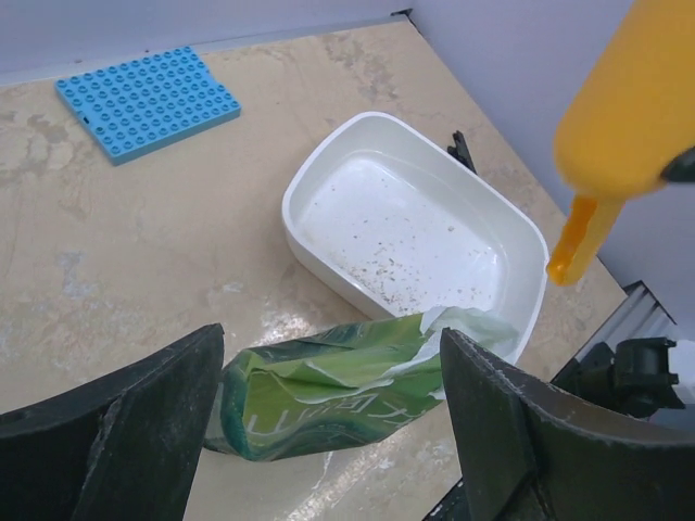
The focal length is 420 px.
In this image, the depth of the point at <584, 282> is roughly 74.5cm.
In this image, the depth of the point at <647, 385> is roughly 50.4cm.
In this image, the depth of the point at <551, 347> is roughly 65.5cm.
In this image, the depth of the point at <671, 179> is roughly 19.4cm.
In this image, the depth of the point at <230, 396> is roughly 34.1cm.
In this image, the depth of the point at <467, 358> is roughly 11.4cm.
